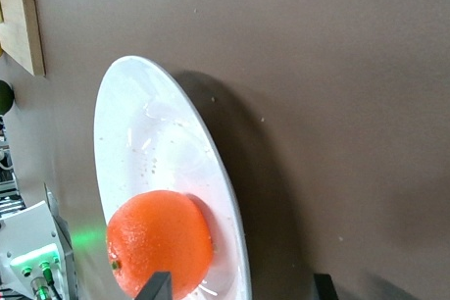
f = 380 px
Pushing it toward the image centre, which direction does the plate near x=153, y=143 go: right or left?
Right.
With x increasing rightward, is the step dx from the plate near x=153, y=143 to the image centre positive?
Yes.
